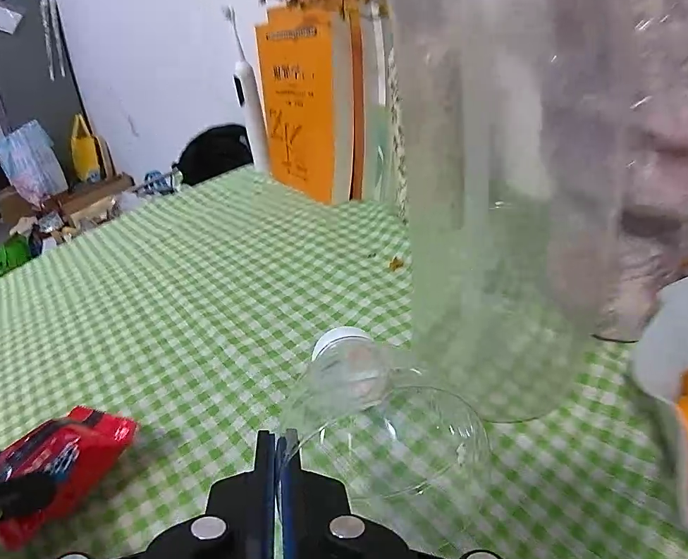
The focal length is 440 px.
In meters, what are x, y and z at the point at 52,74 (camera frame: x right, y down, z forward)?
(-1.722, -1.356, 2.036)

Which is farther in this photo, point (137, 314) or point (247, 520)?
point (137, 314)

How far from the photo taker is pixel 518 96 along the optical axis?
0.140 metres

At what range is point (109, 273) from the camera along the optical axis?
0.393m

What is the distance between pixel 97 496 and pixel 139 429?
5.0cm

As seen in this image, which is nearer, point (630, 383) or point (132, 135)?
point (630, 383)

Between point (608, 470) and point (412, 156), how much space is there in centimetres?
17.5

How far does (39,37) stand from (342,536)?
300.6 cm

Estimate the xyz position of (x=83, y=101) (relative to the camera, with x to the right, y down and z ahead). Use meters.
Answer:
(-1.553, -1.173, 2.193)

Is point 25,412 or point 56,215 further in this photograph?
point 56,215

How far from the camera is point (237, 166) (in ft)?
2.566

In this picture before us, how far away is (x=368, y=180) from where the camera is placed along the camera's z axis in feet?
1.512

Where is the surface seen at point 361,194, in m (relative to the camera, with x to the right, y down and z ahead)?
(0.021, -0.092, 0.467)

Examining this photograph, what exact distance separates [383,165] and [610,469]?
0.364 metres

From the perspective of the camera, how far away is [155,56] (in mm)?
1057

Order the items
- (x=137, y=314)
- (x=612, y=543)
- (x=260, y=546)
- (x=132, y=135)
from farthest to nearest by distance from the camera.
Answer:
(x=132, y=135), (x=137, y=314), (x=612, y=543), (x=260, y=546)

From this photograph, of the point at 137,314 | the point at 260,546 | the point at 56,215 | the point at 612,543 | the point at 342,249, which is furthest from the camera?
the point at 56,215

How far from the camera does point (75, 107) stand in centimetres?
221.2

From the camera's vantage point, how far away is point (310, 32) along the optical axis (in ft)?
1.302

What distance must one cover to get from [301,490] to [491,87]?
143 mm

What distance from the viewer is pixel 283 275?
352mm

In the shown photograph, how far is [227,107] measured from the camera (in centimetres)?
87.8

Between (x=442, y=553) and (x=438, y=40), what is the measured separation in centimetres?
19.8
